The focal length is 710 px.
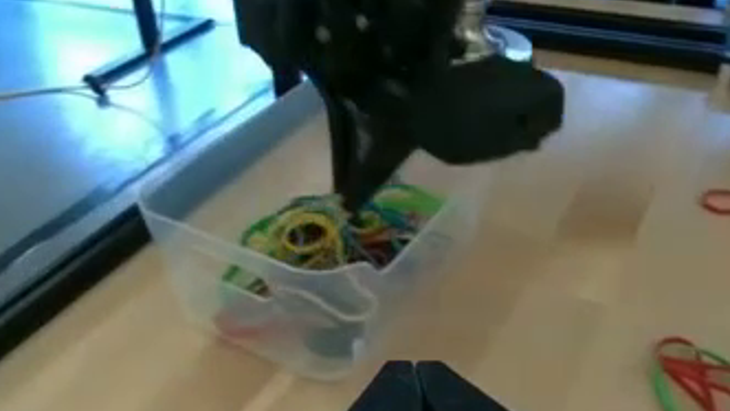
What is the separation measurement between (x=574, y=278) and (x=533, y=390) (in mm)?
100

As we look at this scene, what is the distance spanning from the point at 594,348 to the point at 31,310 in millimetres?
326

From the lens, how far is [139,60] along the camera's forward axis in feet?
10.33

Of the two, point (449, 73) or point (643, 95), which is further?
point (643, 95)

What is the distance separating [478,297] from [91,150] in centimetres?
237.6

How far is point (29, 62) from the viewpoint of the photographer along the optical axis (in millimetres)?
3214

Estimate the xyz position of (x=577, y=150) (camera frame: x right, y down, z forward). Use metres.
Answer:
(0.164, -0.041, 0.570)

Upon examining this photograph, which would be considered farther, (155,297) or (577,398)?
(155,297)

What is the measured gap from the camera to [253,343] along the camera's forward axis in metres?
0.38

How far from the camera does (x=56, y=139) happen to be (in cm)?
263.1

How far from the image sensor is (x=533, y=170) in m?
0.55

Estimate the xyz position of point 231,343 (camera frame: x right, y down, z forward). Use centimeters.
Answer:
(-7.6, 7.9, 39.8)

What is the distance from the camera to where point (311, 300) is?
1.102ft

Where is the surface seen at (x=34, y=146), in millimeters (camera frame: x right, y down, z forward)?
(-1222, -217, 2587)

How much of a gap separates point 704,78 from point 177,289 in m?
0.53

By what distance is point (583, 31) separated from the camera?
0.74 meters

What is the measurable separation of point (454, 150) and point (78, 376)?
0.24 m

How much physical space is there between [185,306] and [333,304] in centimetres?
11.1

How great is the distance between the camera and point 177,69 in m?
3.12

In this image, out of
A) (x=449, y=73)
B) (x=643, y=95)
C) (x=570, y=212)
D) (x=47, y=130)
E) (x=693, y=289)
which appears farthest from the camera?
(x=47, y=130)

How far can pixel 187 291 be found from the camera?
389mm

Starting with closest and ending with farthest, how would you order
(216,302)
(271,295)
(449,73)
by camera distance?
(449,73), (271,295), (216,302)

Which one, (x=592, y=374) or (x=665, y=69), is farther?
(x=665, y=69)
